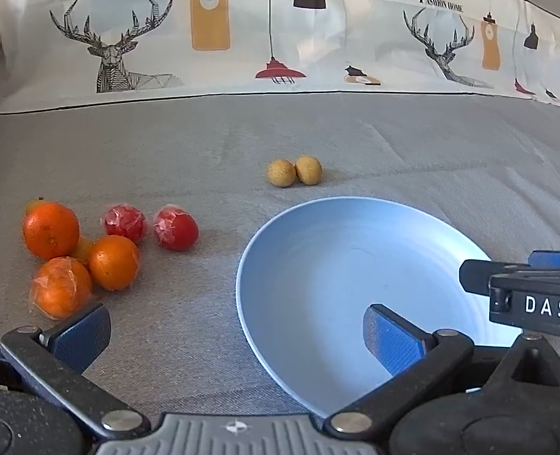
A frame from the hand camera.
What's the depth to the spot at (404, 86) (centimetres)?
59.5 cm.
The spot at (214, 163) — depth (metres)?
0.378 m or so.
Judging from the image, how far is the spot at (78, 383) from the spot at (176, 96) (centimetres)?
My estimate is 47.2 cm.
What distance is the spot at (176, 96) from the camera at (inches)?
Maybe 19.0 in.
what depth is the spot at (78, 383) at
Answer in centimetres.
I'd estimate 6.8 cm.
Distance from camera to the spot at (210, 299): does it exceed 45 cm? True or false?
false
